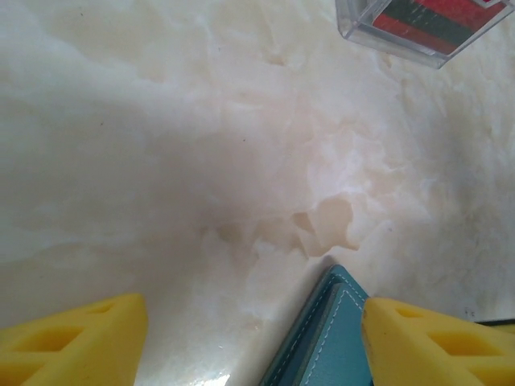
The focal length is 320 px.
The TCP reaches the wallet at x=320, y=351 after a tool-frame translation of 1.0 inches right, 1.4 inches down and 0.5 inches forward.
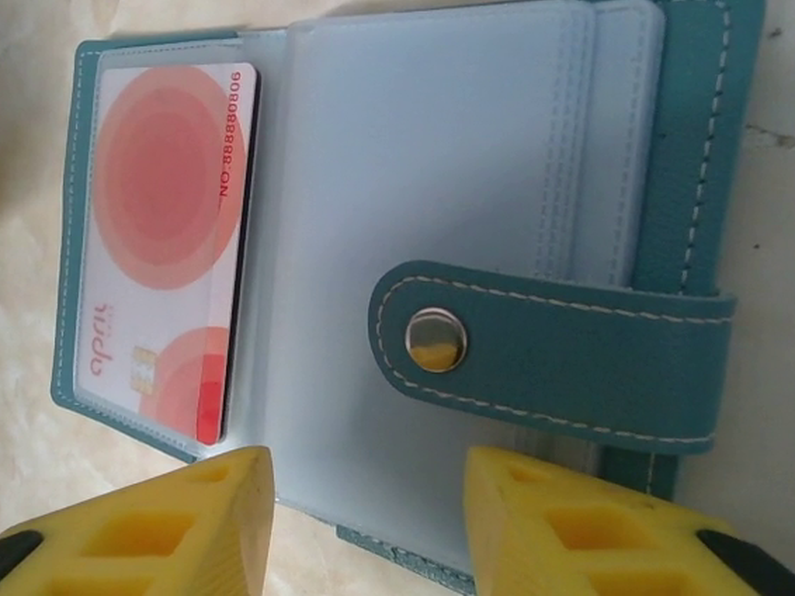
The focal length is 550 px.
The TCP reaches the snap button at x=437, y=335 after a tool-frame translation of 0.4 inches right, 1.0 inches up and 0.1 inches forward.
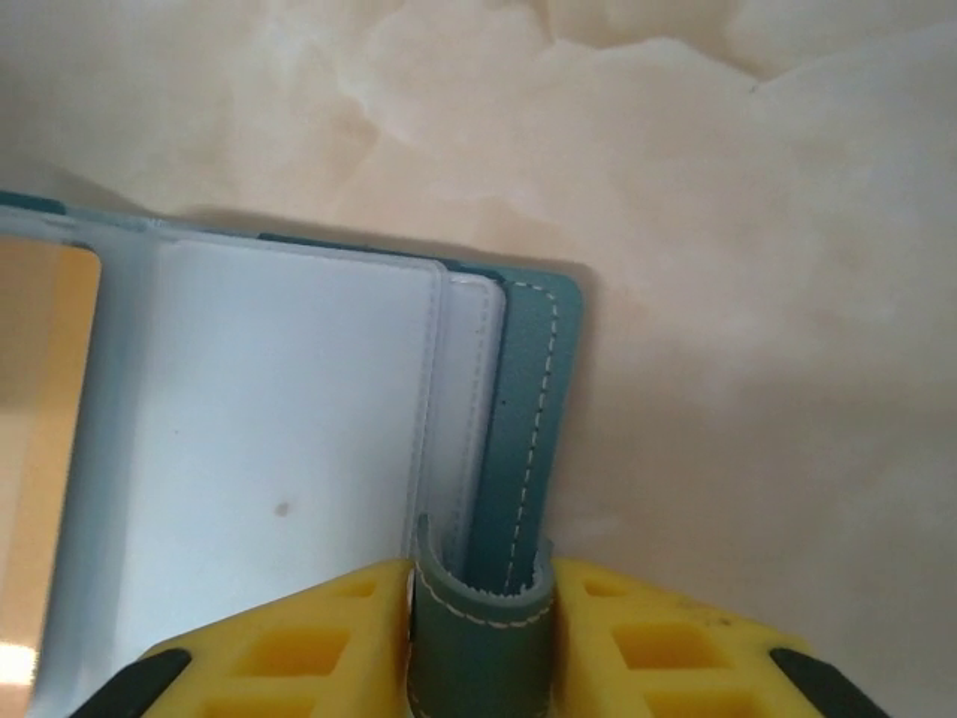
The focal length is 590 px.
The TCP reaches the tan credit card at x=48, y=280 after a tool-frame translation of 3.0 inches left, 1.6 inches up and 1.3 inches forward.
